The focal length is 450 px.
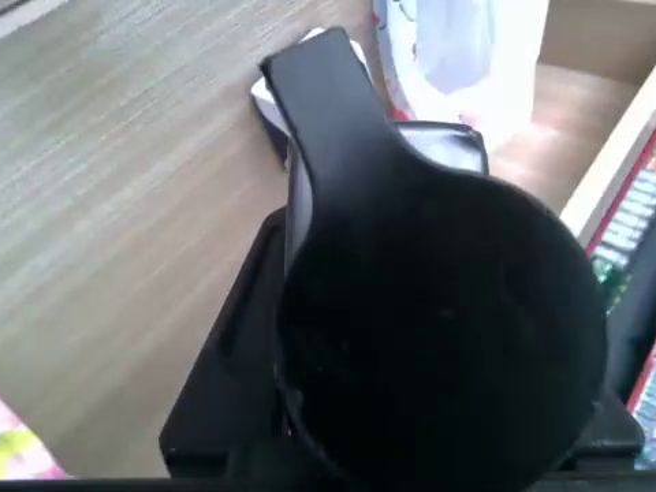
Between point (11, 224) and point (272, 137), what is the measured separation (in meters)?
0.232

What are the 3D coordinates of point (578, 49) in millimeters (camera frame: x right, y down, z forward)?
(465, -364, 821)

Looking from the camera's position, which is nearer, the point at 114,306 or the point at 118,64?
the point at 118,64

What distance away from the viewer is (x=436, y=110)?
51.6cm

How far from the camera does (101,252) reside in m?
0.360

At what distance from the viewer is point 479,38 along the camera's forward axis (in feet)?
1.953

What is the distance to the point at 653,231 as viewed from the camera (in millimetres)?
574

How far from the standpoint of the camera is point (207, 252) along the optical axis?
44.8 centimetres

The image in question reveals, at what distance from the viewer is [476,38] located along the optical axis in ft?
1.959

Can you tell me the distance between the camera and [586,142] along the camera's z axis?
29.13 inches

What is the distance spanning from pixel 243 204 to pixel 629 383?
44.7 cm

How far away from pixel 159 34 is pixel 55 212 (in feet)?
0.480

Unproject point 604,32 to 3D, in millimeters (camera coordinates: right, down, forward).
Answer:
(485, -375, 775)

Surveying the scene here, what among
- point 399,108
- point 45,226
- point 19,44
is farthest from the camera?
point 399,108

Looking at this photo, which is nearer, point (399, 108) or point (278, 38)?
point (278, 38)

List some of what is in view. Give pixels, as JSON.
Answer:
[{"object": "scanner", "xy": [454, 137]}]

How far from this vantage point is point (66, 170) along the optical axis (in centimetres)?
30.8
